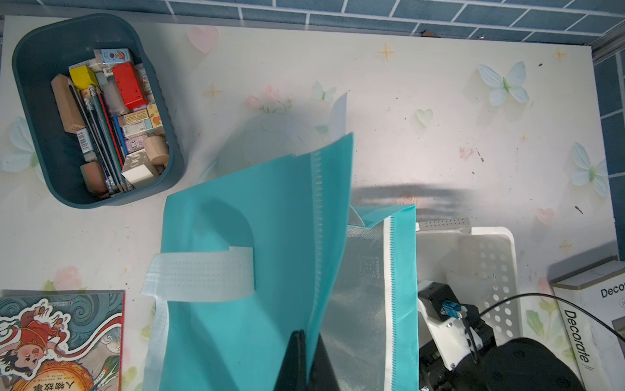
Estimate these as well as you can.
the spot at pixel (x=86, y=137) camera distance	328 mm.
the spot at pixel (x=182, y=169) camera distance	350 mm.
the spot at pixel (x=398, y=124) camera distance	407 mm.
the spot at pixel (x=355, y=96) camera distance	403 mm.
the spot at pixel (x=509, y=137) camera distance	429 mm.
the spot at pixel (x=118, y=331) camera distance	329 mm.
